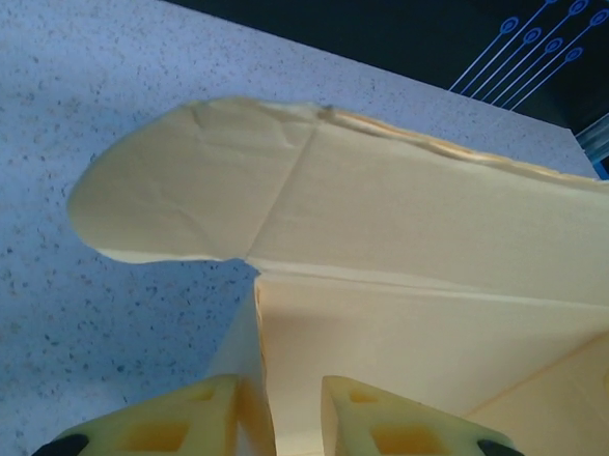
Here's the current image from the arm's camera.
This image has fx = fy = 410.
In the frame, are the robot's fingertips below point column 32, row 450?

No.

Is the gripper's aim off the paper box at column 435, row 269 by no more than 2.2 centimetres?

No

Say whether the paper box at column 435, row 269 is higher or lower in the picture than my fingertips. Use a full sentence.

The paper box at column 435, row 269 is higher in the picture.

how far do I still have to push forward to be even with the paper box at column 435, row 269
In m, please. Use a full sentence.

Measured along the approach axis, the fingertips are short of the paper box at column 435, row 269 by 0.026 metres.

